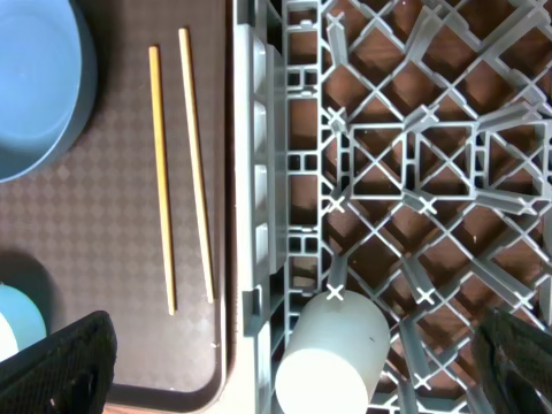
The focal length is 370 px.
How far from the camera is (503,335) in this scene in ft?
0.27

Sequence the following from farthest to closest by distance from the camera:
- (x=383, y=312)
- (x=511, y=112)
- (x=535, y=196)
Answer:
(x=383, y=312) → (x=535, y=196) → (x=511, y=112)

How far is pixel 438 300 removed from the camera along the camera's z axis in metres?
0.29

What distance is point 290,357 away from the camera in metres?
0.23

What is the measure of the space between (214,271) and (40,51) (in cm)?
26.1

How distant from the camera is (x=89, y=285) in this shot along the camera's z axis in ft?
1.21

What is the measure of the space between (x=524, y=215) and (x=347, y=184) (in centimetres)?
13.5

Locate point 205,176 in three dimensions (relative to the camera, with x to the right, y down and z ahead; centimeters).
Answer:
(-6.2, -2.7, 33.1)

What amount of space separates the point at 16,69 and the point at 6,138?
6.6 cm

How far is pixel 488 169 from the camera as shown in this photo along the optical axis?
0.28 metres

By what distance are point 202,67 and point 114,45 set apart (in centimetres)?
8.7

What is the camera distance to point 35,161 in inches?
13.85

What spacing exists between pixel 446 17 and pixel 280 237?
202mm

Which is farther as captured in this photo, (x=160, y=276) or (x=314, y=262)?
(x=160, y=276)

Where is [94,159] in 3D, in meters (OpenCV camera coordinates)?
(-0.169, -0.045, 0.353)

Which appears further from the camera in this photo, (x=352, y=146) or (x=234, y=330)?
(x=234, y=330)

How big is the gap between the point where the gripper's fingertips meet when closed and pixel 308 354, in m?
0.14

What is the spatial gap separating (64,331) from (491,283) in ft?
0.82

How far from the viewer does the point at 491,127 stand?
9.90 inches

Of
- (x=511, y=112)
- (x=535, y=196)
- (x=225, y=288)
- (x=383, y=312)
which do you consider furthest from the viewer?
(x=225, y=288)

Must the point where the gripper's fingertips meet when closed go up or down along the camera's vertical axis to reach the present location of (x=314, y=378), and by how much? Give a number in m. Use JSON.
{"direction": "down", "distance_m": 0.070}

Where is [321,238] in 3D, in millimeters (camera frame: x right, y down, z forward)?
(37, 26, 305)

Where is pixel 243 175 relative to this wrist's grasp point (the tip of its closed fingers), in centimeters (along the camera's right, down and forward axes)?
(-2.3, -5.4, 13.3)

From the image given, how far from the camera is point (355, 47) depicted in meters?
0.29

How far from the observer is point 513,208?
8.97 inches

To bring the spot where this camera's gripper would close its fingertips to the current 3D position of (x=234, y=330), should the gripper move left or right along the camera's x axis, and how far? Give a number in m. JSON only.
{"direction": "left", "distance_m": 0.040}

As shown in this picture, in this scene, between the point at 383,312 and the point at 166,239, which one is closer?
the point at 383,312
